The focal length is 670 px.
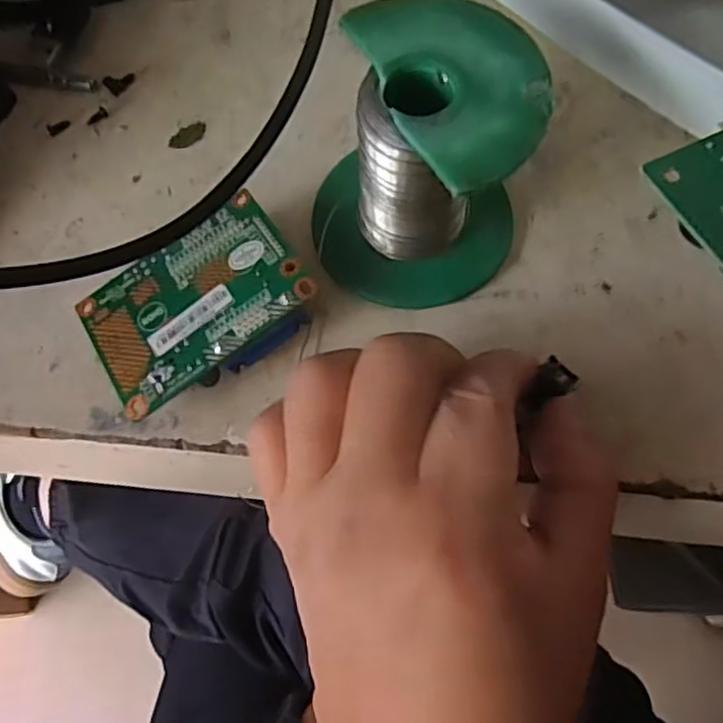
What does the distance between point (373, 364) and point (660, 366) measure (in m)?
0.105

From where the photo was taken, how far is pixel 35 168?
9.94 inches

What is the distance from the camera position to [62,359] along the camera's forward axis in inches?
8.84

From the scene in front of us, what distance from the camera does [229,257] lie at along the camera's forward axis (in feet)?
0.719

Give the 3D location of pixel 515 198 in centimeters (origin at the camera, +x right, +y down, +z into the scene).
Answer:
(5.6, -5.9, 24.1)

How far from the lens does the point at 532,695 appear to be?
157 mm

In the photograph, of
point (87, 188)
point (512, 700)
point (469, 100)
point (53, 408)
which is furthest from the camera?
point (87, 188)

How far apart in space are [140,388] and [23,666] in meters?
0.881

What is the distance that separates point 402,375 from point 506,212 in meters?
0.096

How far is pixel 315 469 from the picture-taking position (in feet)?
0.567

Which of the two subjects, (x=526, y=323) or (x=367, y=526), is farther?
(x=526, y=323)

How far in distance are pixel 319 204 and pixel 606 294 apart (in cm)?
10.4

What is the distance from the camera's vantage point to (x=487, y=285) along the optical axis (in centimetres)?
23.0

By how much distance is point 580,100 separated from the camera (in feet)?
0.835

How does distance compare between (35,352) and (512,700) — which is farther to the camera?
(35,352)

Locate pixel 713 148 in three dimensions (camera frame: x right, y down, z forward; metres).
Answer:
(0.089, -0.054, 0.168)

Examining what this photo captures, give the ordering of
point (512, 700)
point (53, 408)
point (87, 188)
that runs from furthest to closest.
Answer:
point (87, 188) > point (53, 408) > point (512, 700)

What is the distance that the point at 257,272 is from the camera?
0.706ft

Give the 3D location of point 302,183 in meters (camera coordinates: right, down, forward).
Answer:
(-0.022, -0.068, 0.252)

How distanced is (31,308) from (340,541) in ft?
0.456

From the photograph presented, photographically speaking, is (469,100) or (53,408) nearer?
(469,100)

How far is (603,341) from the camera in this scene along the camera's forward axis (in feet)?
0.729

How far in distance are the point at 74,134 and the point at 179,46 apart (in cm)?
5.7
